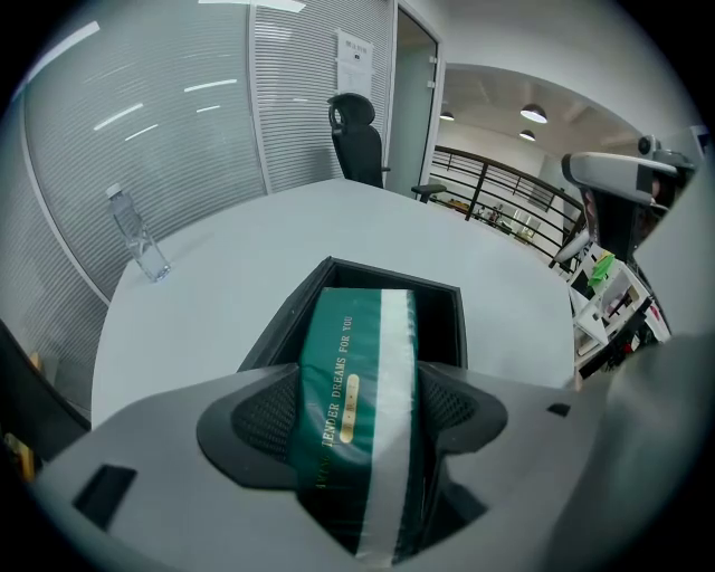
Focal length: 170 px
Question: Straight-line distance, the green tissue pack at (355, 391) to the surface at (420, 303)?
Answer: 10.3 cm

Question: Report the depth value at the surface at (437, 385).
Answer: 6.9 cm

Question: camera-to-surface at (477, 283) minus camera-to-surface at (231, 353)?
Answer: 9.6 cm

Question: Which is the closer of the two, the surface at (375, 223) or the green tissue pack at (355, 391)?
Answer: the green tissue pack at (355, 391)

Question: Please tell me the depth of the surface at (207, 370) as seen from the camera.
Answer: 15.7 cm

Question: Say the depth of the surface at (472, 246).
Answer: 36.1 cm

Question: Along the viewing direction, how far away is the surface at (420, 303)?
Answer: 15.1 cm

